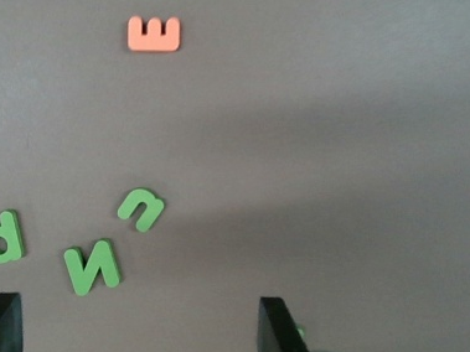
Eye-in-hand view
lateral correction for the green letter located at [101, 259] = Left.
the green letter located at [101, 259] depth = 12.2 inches.
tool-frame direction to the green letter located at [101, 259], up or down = Down.
